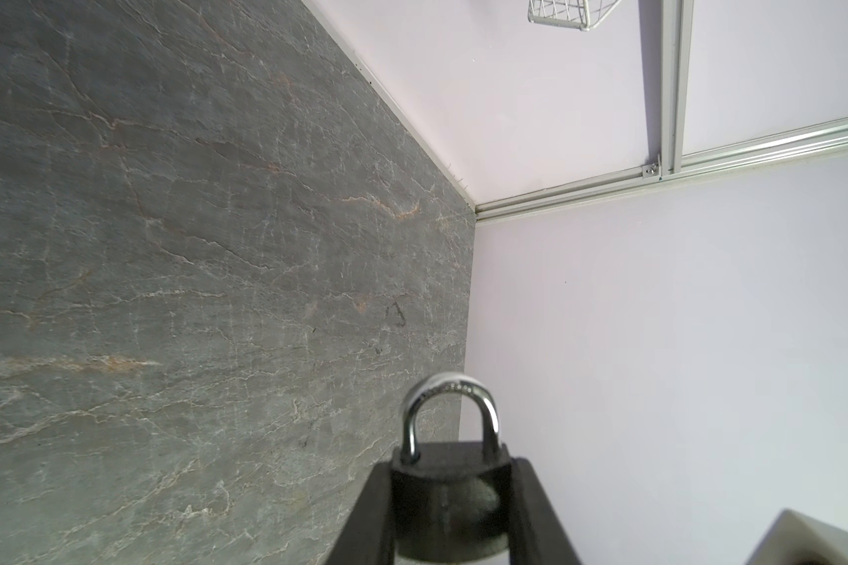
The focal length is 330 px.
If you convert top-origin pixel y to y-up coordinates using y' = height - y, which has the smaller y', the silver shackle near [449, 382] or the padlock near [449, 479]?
the padlock
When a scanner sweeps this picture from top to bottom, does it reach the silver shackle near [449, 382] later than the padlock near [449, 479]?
no
